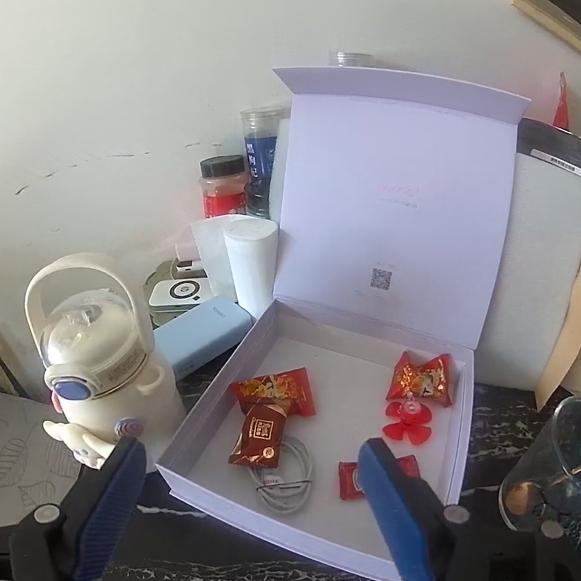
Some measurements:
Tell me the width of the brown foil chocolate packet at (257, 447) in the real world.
3.5cm

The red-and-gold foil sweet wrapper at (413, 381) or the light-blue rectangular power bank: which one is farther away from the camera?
The light-blue rectangular power bank

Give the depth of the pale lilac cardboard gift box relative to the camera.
28.0cm

